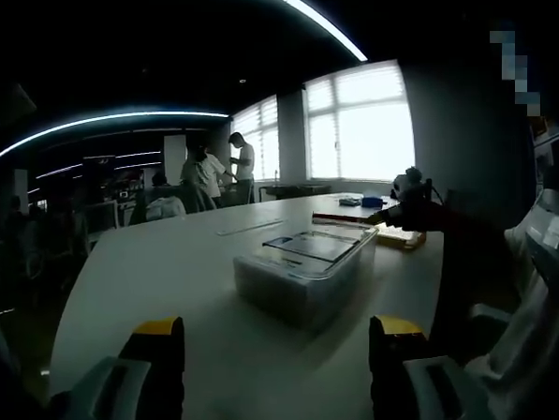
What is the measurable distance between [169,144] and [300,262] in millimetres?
6508

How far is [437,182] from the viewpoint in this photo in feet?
5.939

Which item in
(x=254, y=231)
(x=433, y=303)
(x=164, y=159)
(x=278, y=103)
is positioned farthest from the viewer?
(x=164, y=159)

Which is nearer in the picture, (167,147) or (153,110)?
(153,110)

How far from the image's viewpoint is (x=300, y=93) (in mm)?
3231

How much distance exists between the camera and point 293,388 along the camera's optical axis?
11.4 centimetres

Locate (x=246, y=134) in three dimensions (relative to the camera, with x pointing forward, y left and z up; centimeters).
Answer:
(477.7, 82.9, 193.5)

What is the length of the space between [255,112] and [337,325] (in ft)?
15.993

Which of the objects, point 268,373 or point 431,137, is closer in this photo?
point 268,373

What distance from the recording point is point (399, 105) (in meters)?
2.032

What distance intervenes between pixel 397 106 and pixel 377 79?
1.766ft

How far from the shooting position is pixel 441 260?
0.319 meters

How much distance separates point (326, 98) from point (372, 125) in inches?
38.24

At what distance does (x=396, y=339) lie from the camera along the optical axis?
0.068m

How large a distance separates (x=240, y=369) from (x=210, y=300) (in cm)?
13.5

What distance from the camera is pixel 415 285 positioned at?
0.249 m

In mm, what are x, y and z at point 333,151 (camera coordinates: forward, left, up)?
(3002, -860, 946)

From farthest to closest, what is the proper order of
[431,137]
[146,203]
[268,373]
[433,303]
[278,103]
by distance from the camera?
1. [278,103]
2. [431,137]
3. [146,203]
4. [433,303]
5. [268,373]

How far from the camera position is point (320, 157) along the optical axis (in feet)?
10.579

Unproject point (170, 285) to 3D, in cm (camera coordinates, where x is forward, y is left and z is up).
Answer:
(29.2, 19.1, -12.8)

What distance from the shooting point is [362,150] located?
2.609 m

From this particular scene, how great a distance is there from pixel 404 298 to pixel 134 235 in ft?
2.880
